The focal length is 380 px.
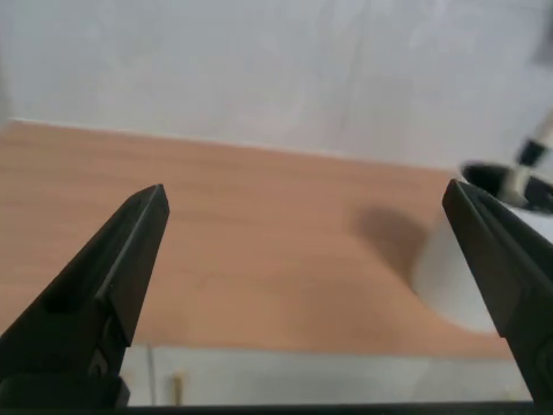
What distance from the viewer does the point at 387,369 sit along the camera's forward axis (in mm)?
504

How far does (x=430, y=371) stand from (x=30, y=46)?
97.3 cm

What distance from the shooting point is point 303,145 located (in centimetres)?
97.0

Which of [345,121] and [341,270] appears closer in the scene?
[341,270]

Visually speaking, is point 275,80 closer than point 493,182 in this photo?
No

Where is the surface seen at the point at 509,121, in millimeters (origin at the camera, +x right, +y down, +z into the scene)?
(602, -222, 959)

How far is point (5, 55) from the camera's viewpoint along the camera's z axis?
0.801 m

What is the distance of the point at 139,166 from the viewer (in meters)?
0.768

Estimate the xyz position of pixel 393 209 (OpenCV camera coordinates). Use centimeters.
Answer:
(24.1, 0.3, 77.3)

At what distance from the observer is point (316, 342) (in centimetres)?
45.7

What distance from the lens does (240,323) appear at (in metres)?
0.463

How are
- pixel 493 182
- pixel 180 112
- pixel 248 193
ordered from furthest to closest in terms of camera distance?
pixel 180 112 > pixel 248 193 > pixel 493 182

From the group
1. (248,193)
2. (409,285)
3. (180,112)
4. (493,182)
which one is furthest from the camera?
(180,112)

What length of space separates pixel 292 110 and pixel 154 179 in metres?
0.379

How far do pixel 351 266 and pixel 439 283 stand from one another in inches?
5.18

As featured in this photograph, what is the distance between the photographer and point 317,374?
48.8cm

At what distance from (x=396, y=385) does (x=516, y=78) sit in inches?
30.77

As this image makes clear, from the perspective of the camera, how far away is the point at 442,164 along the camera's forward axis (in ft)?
3.361

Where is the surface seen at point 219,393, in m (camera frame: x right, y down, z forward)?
(-0.079, 0.257, 0.514)

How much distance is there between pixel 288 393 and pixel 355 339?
134 mm

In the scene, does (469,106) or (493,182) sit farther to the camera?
(469,106)

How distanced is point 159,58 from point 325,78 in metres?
0.374

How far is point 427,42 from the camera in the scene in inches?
32.77
